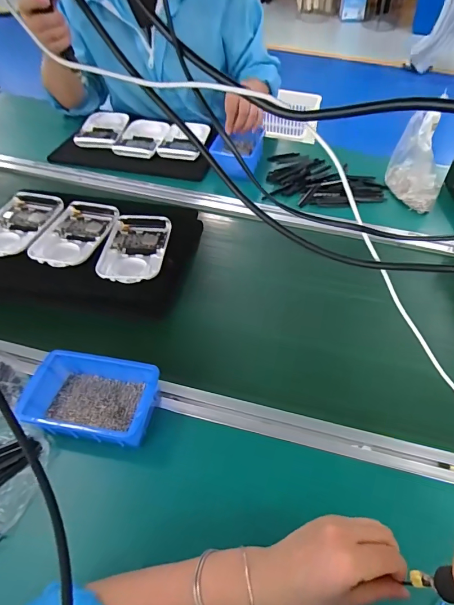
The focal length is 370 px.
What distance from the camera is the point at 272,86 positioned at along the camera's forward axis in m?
1.020

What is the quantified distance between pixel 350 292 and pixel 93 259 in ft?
1.476

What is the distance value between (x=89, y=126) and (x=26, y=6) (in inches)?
8.79

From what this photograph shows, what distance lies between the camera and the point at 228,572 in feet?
0.897

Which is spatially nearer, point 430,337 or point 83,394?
point 83,394

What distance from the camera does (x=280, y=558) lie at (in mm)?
265

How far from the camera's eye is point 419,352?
0.672 meters

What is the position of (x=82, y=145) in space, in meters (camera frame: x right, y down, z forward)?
(-0.307, -0.332, 0.927)

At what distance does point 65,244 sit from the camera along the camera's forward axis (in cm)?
65.3

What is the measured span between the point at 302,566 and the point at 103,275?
1.560 ft

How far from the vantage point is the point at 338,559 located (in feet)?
0.793

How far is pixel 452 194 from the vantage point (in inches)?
31.82

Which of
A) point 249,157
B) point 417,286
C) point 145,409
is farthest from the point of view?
point 249,157

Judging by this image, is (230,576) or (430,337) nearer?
(230,576)

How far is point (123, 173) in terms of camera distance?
87.6 centimetres

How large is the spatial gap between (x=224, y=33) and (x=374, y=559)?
3.499 feet

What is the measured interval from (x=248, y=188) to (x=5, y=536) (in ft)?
2.324

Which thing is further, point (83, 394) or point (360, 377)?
point (360, 377)

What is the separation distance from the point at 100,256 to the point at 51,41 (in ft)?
1.584

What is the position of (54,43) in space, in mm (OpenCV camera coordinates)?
(-318, -482, 845)

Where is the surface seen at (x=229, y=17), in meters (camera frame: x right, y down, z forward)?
(0.017, -0.622, 0.942)

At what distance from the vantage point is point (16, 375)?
0.526m

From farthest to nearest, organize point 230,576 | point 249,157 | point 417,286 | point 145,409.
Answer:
point 249,157 > point 417,286 > point 145,409 > point 230,576
